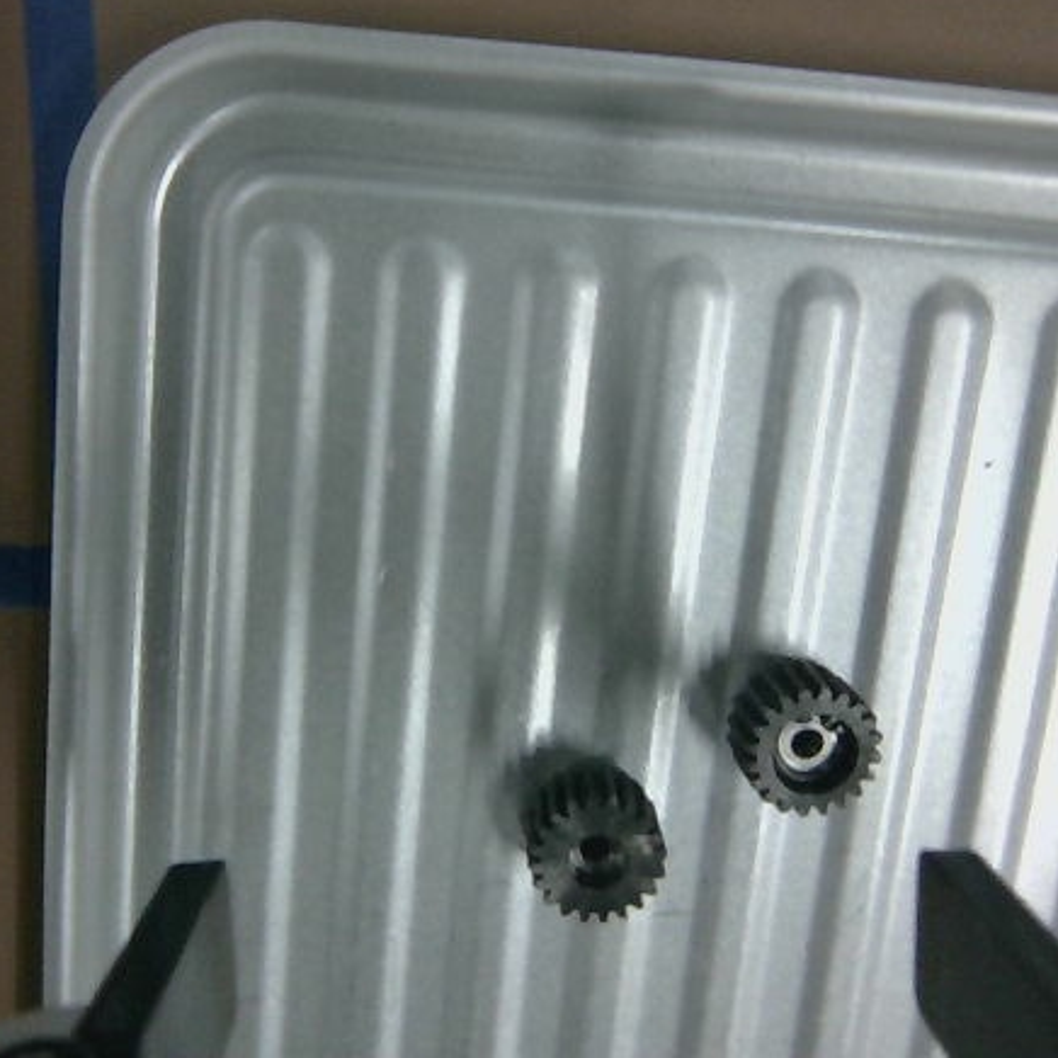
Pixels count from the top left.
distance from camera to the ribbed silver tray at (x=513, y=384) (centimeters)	17
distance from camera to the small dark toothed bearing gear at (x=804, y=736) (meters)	0.18
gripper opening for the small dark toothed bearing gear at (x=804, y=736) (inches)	1
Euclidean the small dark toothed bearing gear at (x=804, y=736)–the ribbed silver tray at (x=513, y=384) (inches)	3
